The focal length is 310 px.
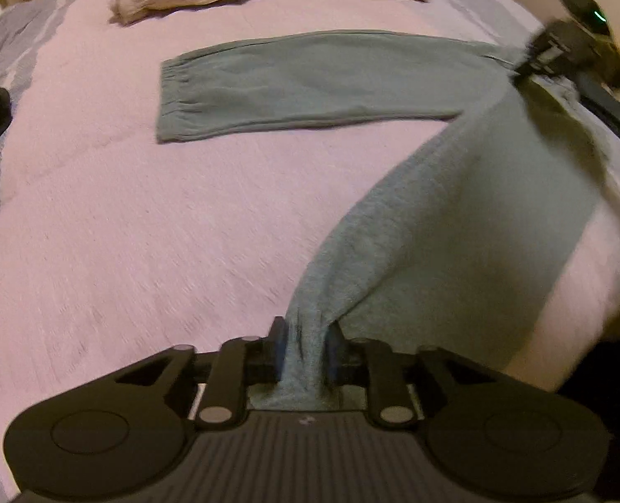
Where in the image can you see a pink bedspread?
[128,237]

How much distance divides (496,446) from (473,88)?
0.505 m

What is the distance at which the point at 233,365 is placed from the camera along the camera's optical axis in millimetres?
84

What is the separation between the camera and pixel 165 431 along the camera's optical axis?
0.169 feet

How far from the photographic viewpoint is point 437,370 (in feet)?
0.254

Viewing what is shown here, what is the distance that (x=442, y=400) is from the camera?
0.064 m

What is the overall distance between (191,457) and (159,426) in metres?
0.011

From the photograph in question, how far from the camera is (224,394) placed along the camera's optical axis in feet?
0.227

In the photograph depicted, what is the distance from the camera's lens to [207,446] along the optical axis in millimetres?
51

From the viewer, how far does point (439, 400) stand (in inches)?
2.60

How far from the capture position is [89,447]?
4.1 cm

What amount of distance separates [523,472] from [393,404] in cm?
3.5

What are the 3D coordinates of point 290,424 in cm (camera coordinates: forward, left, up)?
(6.1, 0.5, -3.8)

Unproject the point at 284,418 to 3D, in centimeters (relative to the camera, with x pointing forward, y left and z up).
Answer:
(6.3, 0.6, -3.8)

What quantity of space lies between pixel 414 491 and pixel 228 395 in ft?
0.161
